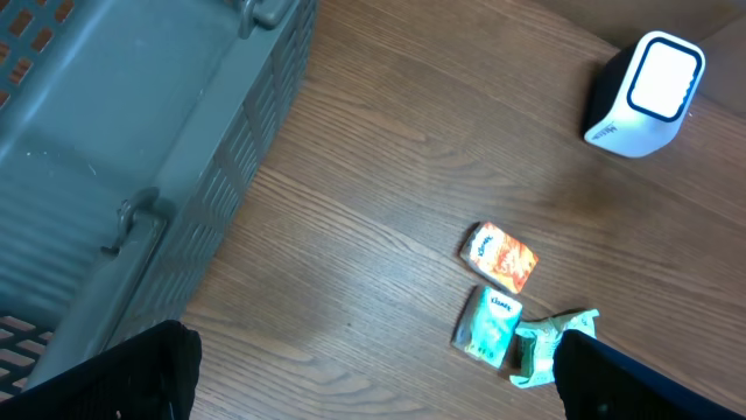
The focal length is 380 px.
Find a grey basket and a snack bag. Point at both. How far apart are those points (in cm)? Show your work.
Grey basket: at (148, 85), depth ≈ 39.3 cm
Snack bag: at (501, 258), depth ≈ 42.2 cm
Offset across the image ≈ 42.1 cm
Depth offset = 42.2 - 39.3 = 2.9 cm
Straight-line distance = √(offset across the image² + depth offset²) = √(42.1² + 2.9²) = 42.2 cm
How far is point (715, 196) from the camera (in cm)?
51.6
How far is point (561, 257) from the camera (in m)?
0.465
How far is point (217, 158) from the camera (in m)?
0.230
